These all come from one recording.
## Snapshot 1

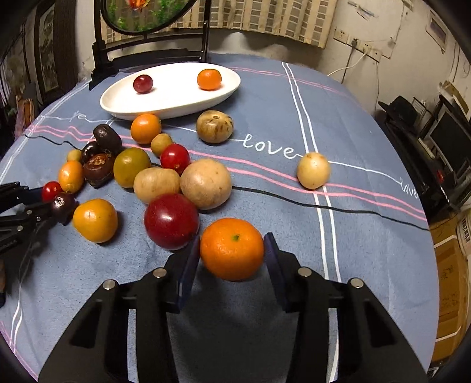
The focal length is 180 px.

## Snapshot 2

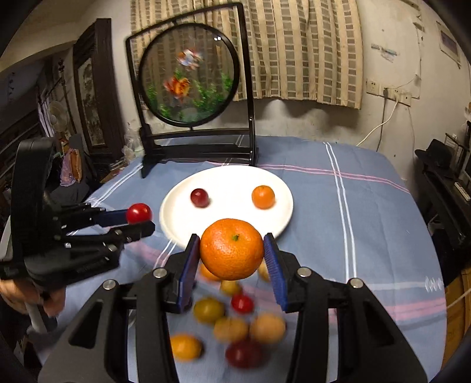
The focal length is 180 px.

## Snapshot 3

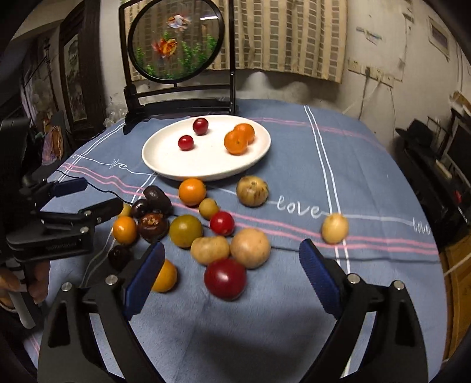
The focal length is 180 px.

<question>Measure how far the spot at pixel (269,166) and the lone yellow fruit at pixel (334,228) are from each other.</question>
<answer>165 millimetres</answer>
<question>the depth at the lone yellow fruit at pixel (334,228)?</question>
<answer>188 millimetres</answer>
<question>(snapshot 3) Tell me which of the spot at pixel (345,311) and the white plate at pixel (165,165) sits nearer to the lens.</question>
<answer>the spot at pixel (345,311)</answer>
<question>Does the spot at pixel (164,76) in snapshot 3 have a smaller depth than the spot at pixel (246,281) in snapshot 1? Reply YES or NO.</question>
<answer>NO</answer>
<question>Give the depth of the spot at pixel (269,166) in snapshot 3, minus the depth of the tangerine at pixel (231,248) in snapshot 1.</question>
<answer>210 millimetres</answer>
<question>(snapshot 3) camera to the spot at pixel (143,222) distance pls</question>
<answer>212 millimetres</answer>
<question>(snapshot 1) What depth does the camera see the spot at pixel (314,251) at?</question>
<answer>136 millimetres</answer>
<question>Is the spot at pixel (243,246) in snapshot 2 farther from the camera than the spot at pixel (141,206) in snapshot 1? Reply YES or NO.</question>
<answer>NO</answer>
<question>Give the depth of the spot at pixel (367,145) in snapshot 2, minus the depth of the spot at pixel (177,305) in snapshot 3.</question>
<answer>688 millimetres</answer>
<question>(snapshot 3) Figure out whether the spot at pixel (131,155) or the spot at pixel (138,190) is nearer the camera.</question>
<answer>the spot at pixel (138,190)</answer>
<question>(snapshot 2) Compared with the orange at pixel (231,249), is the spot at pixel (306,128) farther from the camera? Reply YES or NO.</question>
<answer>YES</answer>
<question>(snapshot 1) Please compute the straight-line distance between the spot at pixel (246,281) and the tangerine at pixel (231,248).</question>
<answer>38 millimetres</answer>
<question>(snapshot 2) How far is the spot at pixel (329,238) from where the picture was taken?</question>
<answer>270 millimetres</answer>
